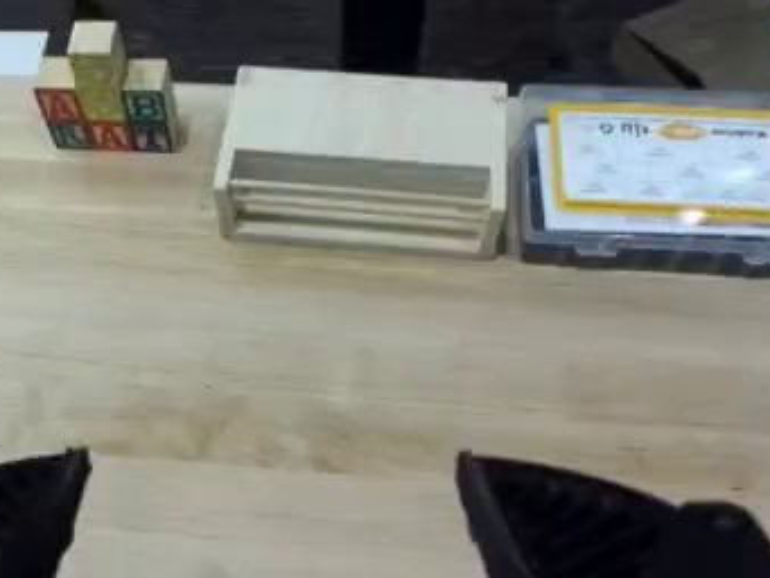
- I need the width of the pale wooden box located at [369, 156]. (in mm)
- 120 mm.
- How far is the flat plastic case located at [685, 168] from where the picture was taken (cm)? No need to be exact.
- 54 cm.
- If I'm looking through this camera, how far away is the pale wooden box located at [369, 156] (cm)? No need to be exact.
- 54 cm.
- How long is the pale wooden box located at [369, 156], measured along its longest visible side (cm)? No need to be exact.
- 18 cm.
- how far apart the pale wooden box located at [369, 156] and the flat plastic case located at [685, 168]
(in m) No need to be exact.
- 0.21 m.
